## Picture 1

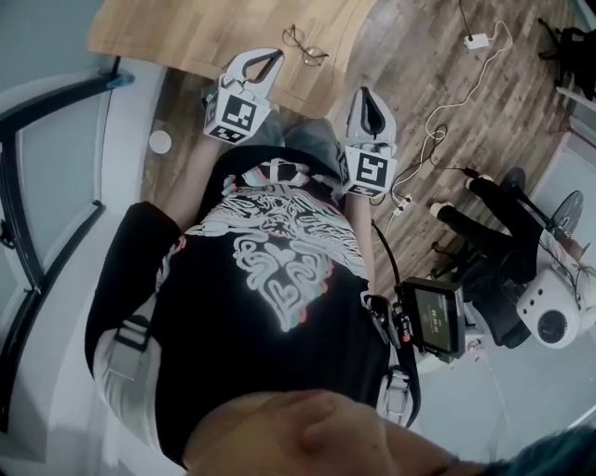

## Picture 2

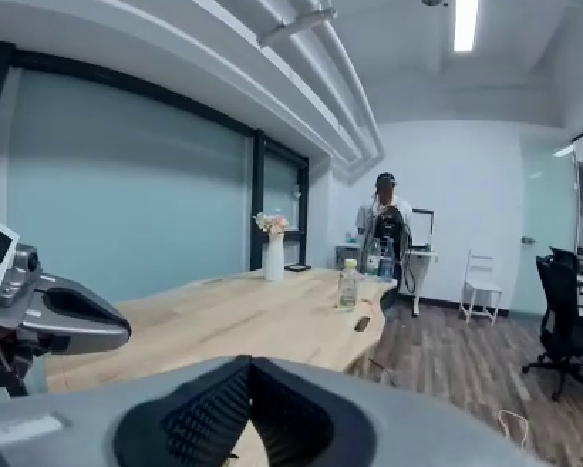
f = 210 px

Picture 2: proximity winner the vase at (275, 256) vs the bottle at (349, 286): bottle
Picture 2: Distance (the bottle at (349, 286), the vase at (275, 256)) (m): 0.45
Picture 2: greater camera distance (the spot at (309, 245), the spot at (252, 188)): spot at (309, 245)
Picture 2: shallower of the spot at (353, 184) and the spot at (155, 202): spot at (155, 202)
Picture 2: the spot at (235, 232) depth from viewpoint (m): 1.71
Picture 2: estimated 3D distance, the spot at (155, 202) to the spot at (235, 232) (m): 0.73
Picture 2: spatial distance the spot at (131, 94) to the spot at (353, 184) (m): 3.26
